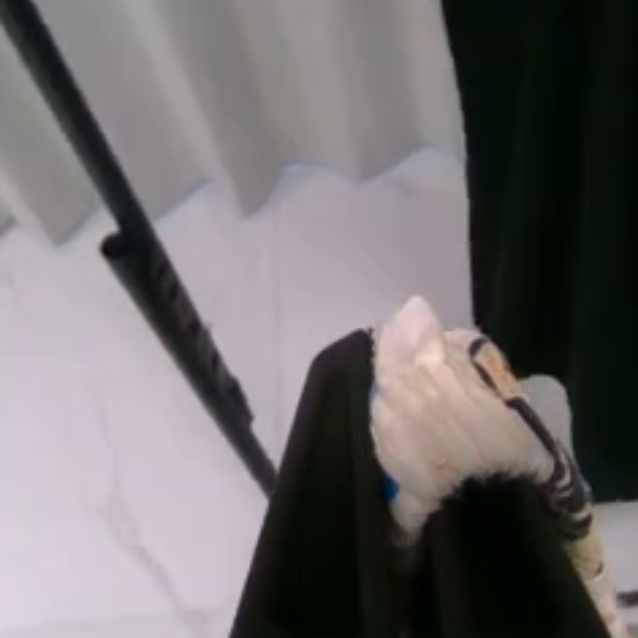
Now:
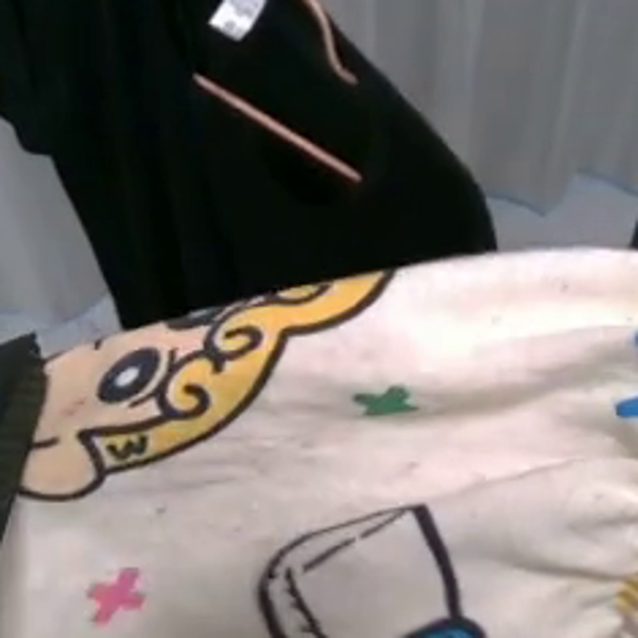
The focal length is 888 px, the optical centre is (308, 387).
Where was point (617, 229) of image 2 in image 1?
out of view
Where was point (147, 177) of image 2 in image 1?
[560, 18]
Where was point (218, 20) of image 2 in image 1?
out of view
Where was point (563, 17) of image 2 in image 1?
out of view
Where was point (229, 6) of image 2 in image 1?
out of view
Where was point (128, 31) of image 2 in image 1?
out of view
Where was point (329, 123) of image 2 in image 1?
out of view
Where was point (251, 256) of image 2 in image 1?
out of view
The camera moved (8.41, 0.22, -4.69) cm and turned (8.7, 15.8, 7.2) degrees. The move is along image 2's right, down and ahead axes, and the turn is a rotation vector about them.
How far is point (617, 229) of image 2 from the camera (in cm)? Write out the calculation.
Match in image 1: out of view, so can't triangulate
Estimated depth ~ 174.1 cm
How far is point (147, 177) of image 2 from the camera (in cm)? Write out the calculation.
Match in image 1: (560, 18)
Lens distortion: small
Without the rotation = (560, 18) rotated by (-8.7, -15.8, -7.2) degrees = (267, 166)
Shift in x = 267 - 147 = 120 px
Pixels from centre = 267 - 308 = -41 px
Depth = (focal length * move right - pixels from centre * move ahead) / shift = (888 * 8.41 - (-41) * (-4.69)) / 120 = (7468.08 - 192.29) / 120 = 7275.79 / 120 = 60.6 cm
